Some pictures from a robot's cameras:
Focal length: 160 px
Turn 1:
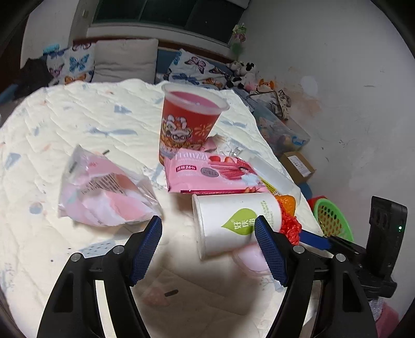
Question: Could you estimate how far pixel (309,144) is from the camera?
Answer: About 40 in from the camera.

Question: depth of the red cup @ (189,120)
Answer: I'd say 7 in.

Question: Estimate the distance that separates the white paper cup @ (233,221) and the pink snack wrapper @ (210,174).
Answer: Roughly 2 in in a straight line.

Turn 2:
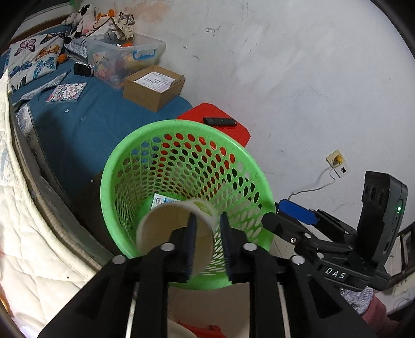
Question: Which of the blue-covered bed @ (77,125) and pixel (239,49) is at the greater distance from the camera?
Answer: That would be pixel (239,49).

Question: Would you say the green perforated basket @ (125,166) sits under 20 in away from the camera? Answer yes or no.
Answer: yes

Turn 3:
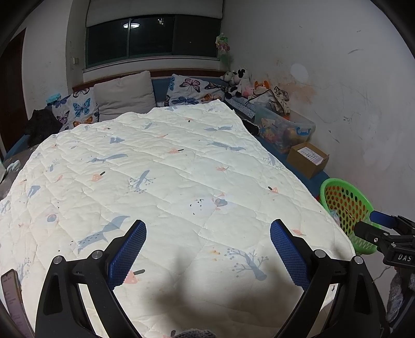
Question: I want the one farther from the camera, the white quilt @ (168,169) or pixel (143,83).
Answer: Pixel (143,83) is the farther one.

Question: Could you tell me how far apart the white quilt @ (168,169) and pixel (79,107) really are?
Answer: ~62 in

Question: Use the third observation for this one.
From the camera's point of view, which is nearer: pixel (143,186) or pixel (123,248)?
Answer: Pixel (123,248) is closest.

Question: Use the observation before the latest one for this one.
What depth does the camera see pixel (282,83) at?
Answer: That's 22 in.

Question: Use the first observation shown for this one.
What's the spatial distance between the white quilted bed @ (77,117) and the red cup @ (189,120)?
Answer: I get 11 in.

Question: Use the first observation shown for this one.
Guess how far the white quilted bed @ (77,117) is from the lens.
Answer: Roughly 9 in.

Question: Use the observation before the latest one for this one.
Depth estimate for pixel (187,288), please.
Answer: 6 in or so.

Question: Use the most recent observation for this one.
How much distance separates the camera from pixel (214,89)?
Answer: 59 in from the camera.

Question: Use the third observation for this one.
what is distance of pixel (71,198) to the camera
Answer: Looks like 9 in.

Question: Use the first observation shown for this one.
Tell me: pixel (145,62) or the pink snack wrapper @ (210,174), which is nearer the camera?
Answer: It's the pink snack wrapper @ (210,174).

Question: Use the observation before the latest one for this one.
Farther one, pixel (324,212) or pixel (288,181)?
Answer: Pixel (288,181) is more distant.

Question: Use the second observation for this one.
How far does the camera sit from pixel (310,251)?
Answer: Around 4 in.

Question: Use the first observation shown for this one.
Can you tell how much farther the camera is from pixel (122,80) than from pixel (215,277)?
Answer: 35 in.

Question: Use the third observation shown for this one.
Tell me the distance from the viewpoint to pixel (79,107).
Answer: Approximately 43 in.

